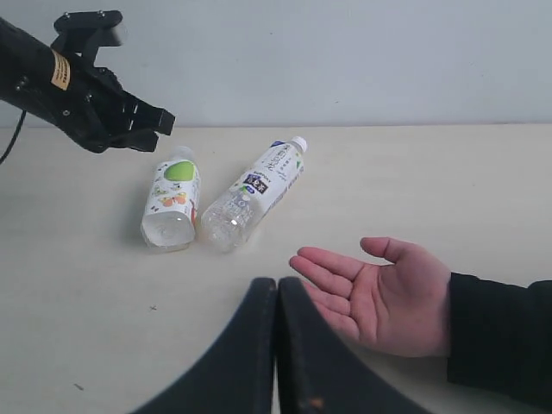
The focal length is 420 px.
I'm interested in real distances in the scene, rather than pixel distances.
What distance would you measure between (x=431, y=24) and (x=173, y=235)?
0.437 meters

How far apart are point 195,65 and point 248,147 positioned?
0.157 metres

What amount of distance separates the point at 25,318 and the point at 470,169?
0.599 meters

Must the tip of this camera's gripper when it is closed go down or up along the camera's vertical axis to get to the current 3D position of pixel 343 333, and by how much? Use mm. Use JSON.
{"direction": "down", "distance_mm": 84}

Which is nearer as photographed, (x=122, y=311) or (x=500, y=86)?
(x=122, y=311)

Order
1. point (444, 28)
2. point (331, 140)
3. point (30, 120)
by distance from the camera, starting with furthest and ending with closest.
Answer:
point (30, 120)
point (331, 140)
point (444, 28)

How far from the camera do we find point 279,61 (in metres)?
0.646

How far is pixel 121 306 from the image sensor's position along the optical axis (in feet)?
1.678

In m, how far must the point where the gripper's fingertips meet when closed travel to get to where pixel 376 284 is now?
0.257

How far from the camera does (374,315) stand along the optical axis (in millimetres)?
345

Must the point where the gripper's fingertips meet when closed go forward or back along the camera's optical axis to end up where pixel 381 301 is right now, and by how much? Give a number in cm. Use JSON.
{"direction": "forward", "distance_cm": 22.8}

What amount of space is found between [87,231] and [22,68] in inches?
12.71

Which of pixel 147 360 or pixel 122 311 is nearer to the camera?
pixel 147 360

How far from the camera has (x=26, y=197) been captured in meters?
0.699

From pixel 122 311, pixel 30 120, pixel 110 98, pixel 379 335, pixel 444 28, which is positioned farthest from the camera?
pixel 30 120

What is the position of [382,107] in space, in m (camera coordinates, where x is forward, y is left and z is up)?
(0.665, -0.168, 0.132)

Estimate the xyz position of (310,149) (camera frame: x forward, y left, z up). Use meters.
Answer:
(0.670, -0.057, 0.066)

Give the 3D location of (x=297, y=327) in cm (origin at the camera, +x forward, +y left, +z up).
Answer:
(8.8, -0.5, -2.8)

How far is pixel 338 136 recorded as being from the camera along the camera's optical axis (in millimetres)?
681

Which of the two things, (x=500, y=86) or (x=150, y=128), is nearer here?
(x=150, y=128)

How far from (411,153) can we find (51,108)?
46.6cm

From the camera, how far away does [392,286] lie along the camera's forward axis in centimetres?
34.8

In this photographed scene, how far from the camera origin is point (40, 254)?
59.9 centimetres

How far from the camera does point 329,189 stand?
597 millimetres

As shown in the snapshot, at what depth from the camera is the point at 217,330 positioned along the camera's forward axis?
466 millimetres

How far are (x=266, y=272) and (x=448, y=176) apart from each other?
28.0 cm

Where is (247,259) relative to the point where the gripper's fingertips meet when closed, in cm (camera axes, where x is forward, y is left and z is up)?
(41.0, 3.3, -5.2)
